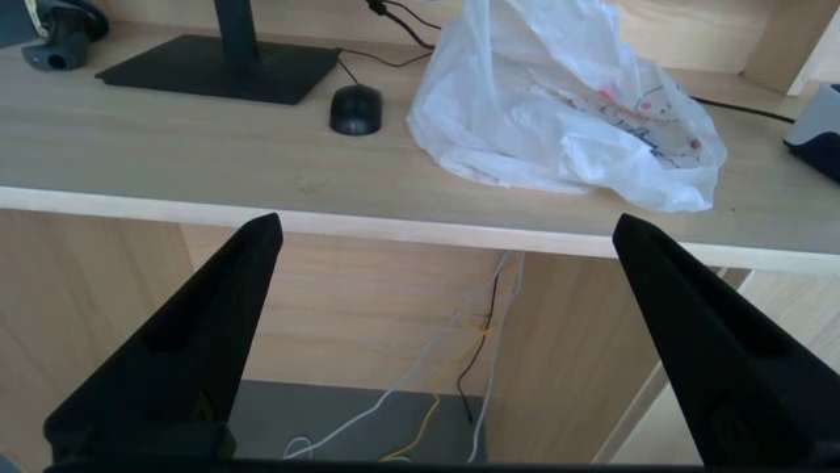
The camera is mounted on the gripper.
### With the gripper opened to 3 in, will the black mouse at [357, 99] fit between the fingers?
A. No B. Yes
B

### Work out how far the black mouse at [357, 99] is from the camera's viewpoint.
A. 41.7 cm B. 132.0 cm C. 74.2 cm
A

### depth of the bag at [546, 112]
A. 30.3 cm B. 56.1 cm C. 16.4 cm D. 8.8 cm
A

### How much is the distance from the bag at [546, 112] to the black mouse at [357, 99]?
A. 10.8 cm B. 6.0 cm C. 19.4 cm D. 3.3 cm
C

